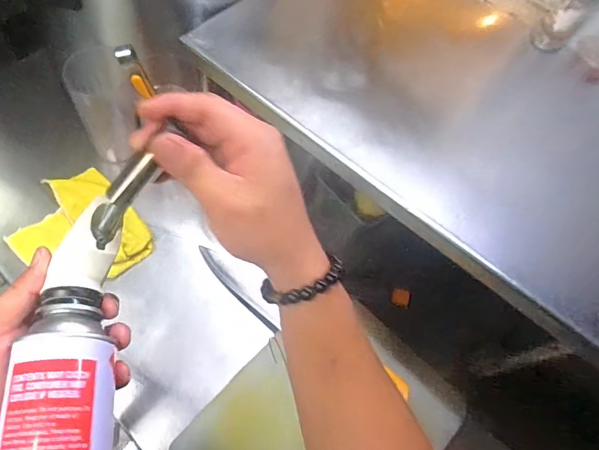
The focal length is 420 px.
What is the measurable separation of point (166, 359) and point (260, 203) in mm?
370

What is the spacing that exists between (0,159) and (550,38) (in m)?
0.828

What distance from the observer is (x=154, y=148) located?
23.8cm

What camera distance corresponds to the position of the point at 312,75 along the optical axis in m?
0.516

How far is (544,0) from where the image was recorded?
672 mm

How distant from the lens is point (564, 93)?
0.733 m

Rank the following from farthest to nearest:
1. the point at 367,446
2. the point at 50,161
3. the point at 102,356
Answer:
the point at 50,161 → the point at 367,446 → the point at 102,356

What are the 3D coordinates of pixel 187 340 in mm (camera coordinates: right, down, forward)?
(-154, 156, 563)

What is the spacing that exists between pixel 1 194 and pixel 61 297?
483mm

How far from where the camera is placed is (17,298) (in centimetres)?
25.2

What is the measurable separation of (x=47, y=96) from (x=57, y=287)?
516 millimetres

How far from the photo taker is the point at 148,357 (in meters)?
0.535

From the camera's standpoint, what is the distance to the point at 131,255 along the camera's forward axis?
0.565 meters

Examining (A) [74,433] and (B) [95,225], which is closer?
(A) [74,433]

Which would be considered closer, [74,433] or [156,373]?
[74,433]

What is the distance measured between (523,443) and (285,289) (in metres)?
0.393

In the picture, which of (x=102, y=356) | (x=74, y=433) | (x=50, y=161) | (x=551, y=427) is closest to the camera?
(x=74, y=433)

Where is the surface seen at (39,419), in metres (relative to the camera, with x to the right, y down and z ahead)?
(-0.141, 0.106, 0.212)

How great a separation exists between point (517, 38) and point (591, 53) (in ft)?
0.281

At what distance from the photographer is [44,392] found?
0.217 metres

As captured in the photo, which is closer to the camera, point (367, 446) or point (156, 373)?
point (367, 446)

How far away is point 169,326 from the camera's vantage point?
1.835 feet

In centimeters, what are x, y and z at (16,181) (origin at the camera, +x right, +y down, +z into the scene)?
(-46.8, -7.2, 62.6)
